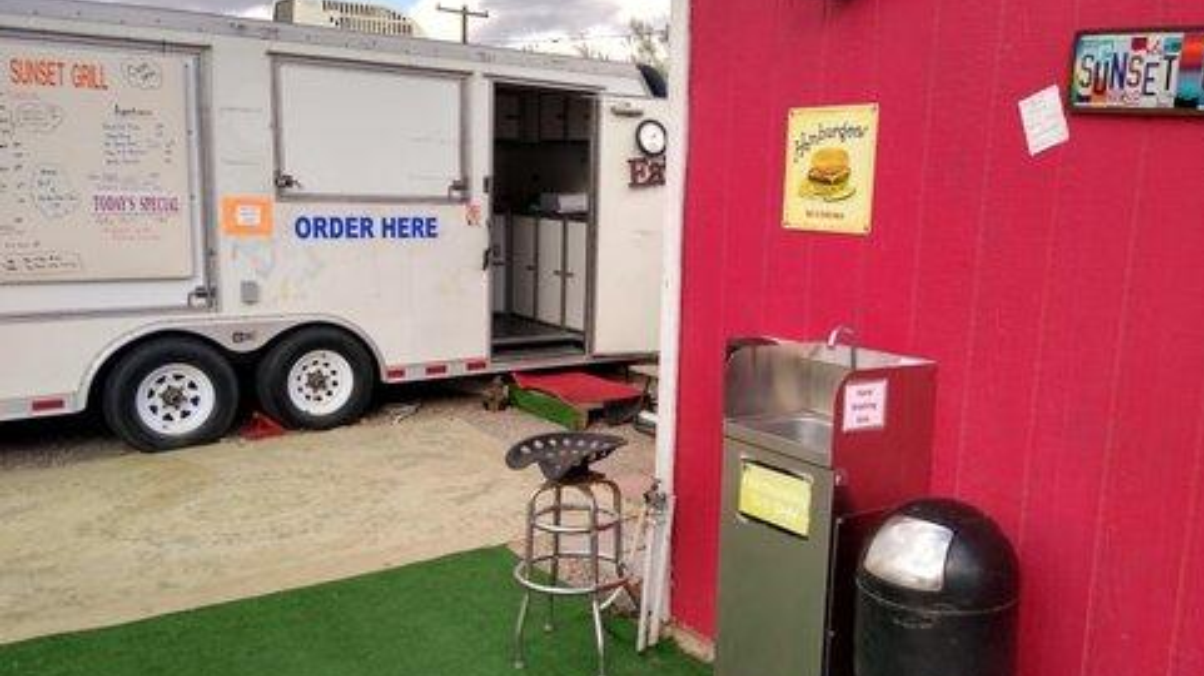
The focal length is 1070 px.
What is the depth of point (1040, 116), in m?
2.584
